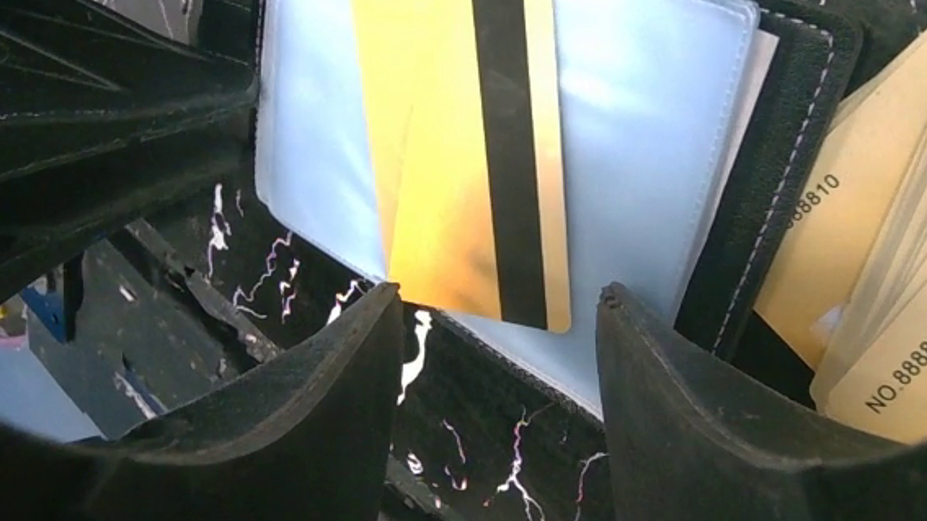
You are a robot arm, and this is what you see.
The Euclidean distance from the gripper fingertips to the card holder @ column 647, row 169 is 4.1 cm.
The lateral move that lines the hand up with the gold credit card @ column 451, row 5 is 1.0 cm left.
